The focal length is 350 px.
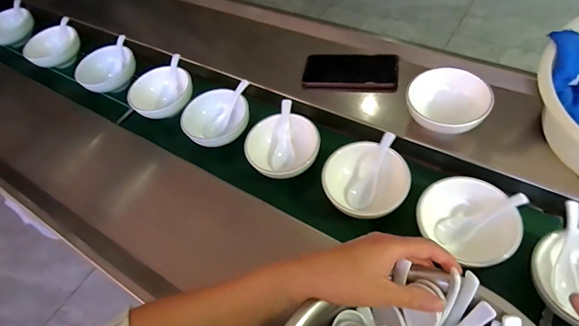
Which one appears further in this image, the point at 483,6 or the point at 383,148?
the point at 483,6

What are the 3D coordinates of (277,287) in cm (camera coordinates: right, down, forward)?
(-1.0, 10.7, 30.4)

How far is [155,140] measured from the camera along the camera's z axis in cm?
76.6

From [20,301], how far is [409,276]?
180.8 centimetres

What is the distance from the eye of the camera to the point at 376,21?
2072 mm

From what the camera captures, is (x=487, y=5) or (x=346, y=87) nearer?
(x=346, y=87)

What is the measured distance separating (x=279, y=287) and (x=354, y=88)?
401 millimetres

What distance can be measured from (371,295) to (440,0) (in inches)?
88.90

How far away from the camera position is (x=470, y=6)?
2.028 m

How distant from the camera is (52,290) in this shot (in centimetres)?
154.0

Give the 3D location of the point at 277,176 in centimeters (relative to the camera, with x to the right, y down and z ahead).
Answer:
(-1.7, 2.0, 53.6)

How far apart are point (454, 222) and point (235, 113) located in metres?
0.397

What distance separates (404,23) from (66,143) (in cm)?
180.6

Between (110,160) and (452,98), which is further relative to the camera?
(110,160)

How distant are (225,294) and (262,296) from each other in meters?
0.034

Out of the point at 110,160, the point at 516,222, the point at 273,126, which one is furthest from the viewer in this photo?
the point at 110,160

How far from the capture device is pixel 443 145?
0.553 metres

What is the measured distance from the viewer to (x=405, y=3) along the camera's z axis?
2127 millimetres

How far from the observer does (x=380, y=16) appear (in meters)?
2.099

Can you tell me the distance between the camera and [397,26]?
204.7 centimetres

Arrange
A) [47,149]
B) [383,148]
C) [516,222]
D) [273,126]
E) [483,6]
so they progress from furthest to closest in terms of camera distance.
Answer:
1. [483,6]
2. [47,149]
3. [273,126]
4. [383,148]
5. [516,222]

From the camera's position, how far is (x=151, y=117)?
0.666m

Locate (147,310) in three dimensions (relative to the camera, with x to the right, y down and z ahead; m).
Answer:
(-0.131, 0.137, 0.332)
